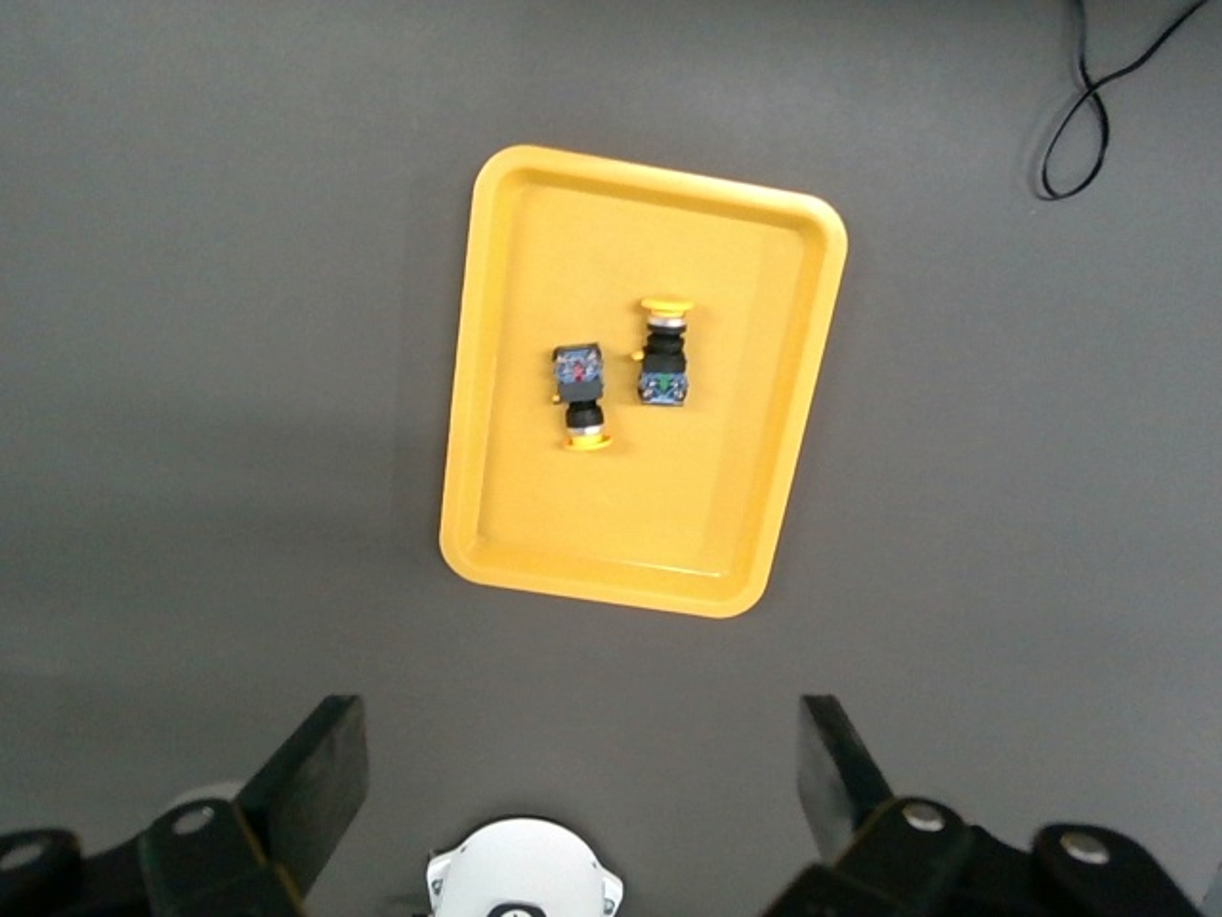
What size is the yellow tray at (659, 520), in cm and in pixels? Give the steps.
Real size ≈ 33.4 cm
Edges: (597, 598), (668, 170)
Size in the image = √((668 − 597)² + (598 − 170)²) = 434 px
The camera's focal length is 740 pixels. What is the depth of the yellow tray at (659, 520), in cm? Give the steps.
Distance from the camera = focal length × real size / size in the image = 740 × 33.4 / 434 = 56.9 cm
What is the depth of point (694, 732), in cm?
67.3
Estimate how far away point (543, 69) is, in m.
0.514
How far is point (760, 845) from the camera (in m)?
0.712
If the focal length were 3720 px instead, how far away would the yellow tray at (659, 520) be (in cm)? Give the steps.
Distance from the camera = focal length × real size / size in the image = 3720 × 33.4 / 434 = 286.3 cm
